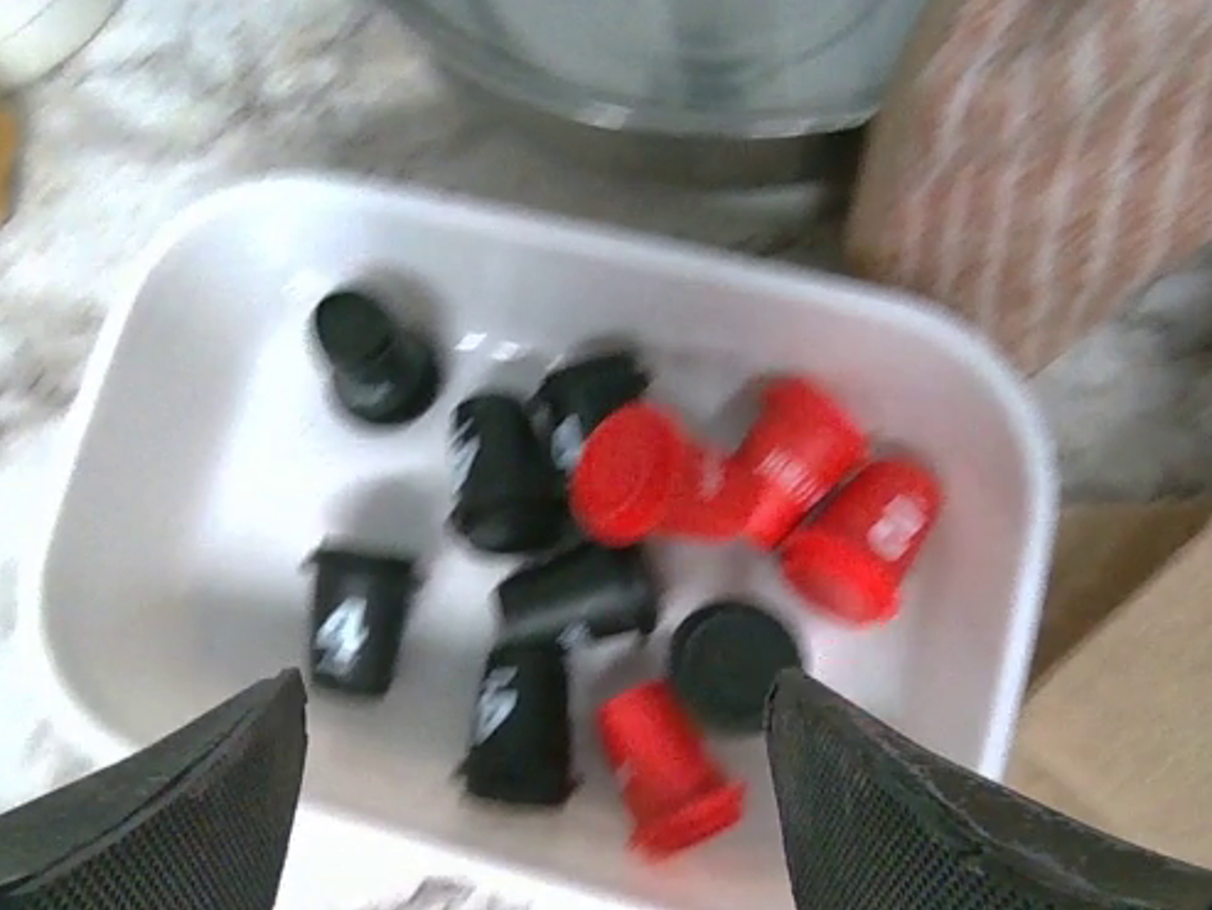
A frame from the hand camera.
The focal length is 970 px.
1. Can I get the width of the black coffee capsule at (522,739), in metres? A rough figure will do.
Best guess: 0.03 metres.
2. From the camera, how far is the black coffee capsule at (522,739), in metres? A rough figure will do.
Roughly 0.26 metres.
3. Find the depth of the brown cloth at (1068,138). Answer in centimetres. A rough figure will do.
That's 23 centimetres.
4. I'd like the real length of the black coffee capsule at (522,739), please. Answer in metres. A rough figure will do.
It's 0.04 metres long.
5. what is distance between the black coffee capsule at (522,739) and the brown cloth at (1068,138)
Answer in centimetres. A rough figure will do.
That's roughly 20 centimetres.
